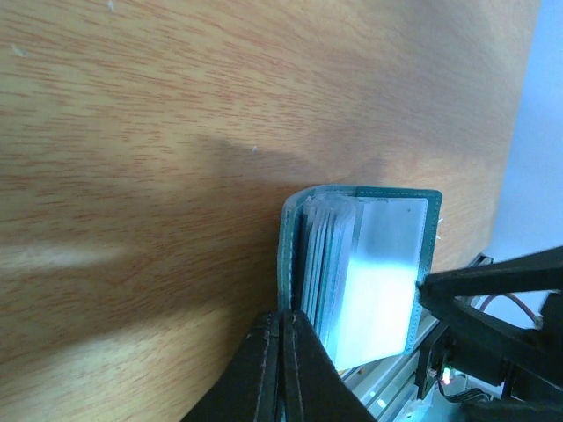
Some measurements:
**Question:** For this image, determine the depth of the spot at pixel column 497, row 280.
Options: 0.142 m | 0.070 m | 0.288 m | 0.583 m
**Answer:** 0.142 m

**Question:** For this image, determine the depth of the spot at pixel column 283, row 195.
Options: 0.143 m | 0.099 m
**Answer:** 0.143 m

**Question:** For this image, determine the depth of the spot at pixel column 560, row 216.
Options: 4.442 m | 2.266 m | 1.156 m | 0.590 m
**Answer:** 0.590 m

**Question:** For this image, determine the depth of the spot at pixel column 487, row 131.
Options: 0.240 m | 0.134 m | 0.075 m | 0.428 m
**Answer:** 0.428 m

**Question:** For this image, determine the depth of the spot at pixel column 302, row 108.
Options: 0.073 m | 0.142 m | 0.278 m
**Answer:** 0.142 m

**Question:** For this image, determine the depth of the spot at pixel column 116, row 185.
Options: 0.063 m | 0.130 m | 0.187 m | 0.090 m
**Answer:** 0.090 m

